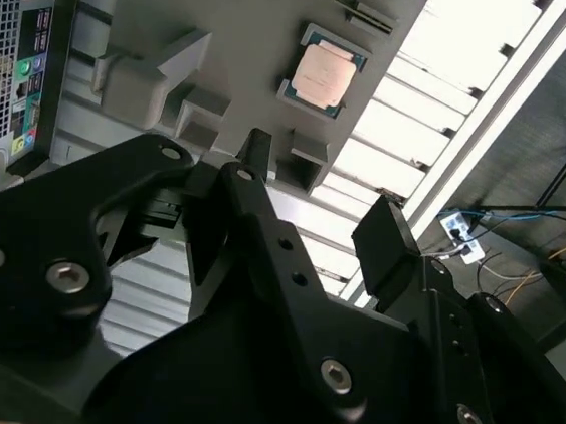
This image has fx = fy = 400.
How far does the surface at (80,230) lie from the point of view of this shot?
7.2 cm
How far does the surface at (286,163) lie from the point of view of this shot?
37.3 cm
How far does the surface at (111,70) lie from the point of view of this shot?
20.1 cm
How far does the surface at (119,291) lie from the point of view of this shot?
48.4 cm
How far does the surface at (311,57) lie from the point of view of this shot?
30.7 cm
